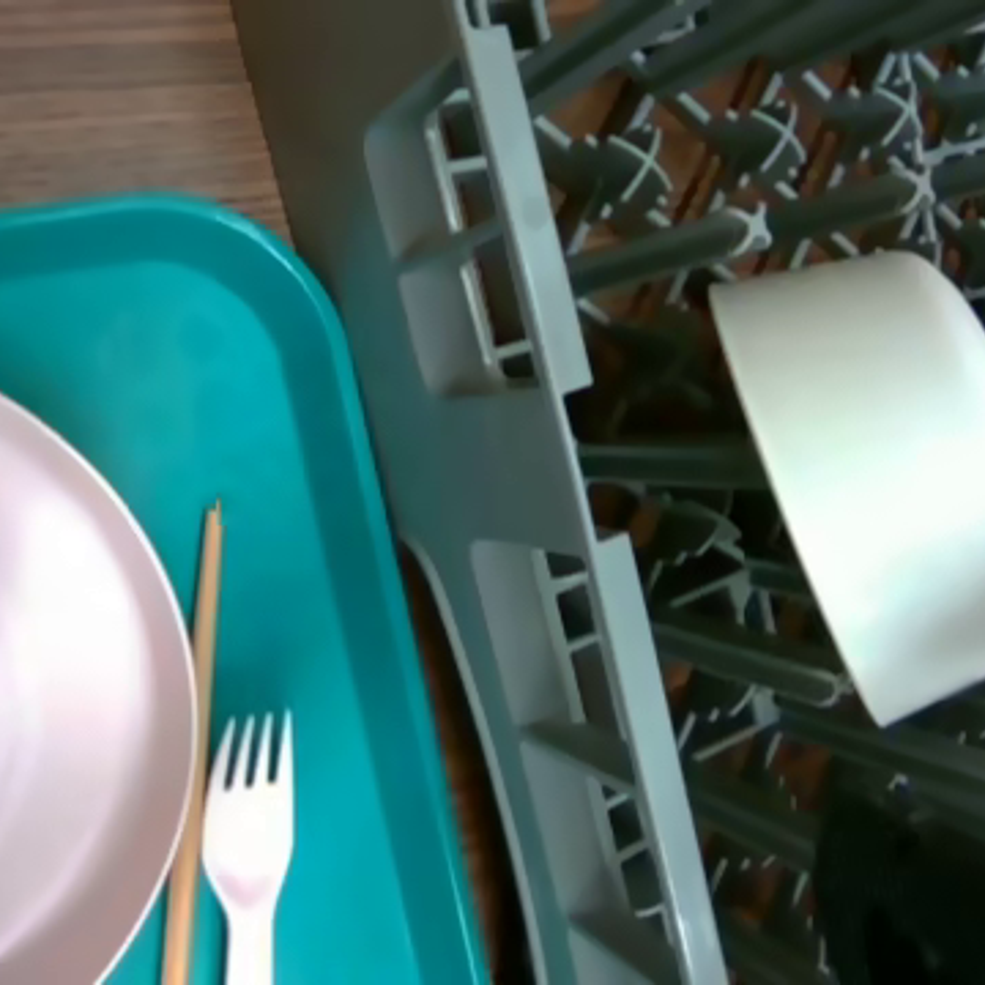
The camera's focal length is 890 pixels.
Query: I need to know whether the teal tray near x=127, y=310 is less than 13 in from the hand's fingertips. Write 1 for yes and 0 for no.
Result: 1
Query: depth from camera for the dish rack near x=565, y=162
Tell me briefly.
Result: It's roughly 10.3 in from the lens.
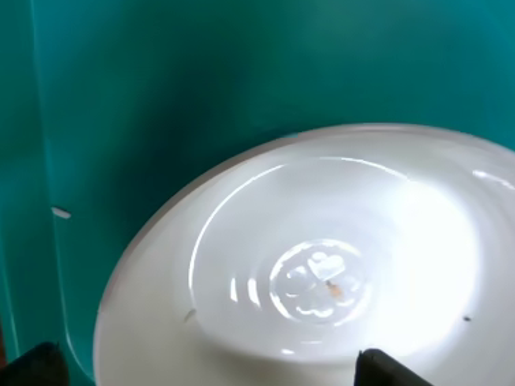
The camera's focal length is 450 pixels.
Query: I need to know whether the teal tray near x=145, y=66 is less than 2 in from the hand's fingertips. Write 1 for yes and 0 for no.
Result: 0
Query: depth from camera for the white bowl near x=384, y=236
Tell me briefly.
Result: It's roughly 5.3 in from the lens.
